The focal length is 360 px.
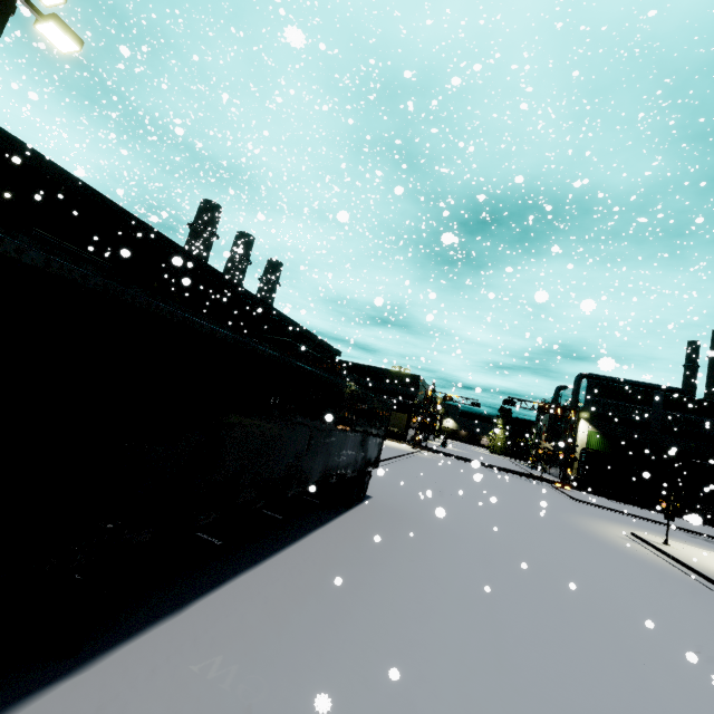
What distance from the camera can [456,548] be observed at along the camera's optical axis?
10.8 m

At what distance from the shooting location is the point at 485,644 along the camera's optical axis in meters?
6.07

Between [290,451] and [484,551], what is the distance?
7732 mm

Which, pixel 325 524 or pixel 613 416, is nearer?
pixel 325 524

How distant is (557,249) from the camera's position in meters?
6.25

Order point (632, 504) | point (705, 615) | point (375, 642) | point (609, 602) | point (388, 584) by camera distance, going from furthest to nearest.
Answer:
point (632, 504) > point (705, 615) > point (609, 602) > point (388, 584) > point (375, 642)

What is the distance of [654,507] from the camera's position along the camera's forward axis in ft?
143

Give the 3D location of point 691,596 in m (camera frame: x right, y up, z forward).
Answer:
(11.03, -7.90, 11.79)

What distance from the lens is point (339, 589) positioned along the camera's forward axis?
265 inches

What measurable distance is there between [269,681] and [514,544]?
1127 cm

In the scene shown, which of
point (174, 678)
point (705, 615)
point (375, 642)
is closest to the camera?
point (174, 678)

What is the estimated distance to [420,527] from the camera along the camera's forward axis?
12.1m

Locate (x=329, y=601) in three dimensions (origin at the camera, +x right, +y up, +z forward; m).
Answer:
(-0.48, -4.26, 6.21)

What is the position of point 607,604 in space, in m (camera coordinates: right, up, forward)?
(6.51, -6.42, 9.28)

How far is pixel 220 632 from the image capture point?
15.8ft

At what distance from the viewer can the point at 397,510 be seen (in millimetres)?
13648

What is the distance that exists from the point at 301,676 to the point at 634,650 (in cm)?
704

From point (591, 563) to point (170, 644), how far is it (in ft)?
46.3

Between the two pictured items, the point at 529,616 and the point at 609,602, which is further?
the point at 609,602

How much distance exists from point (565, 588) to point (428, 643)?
20.3 ft

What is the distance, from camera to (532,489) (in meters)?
33.8

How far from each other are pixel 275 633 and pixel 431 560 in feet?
17.9

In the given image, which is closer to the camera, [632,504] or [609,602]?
[609,602]
